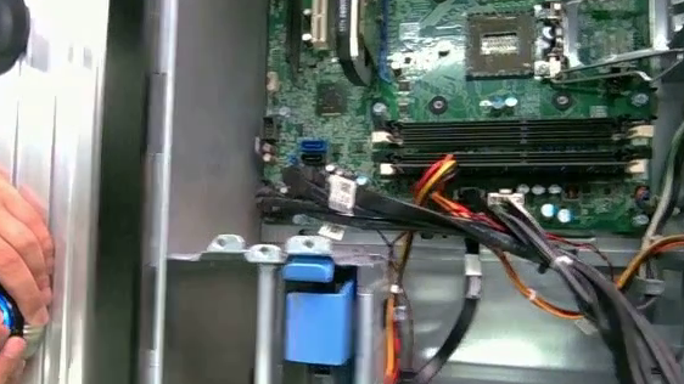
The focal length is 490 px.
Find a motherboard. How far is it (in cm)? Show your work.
Pixel: (500, 51)
Endpoints: (268, 58), (652, 85)
Size in pixels = √((652 − 268)² + (85 − 58)²) = 385 px
Actual size ≈ 24.4 cm
Depth = focal length × actual size / size in pixels = 490 × 24.4 / 385 = 31.1 cm
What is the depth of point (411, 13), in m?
0.319
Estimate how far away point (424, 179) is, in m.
0.248
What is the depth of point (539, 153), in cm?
29.0
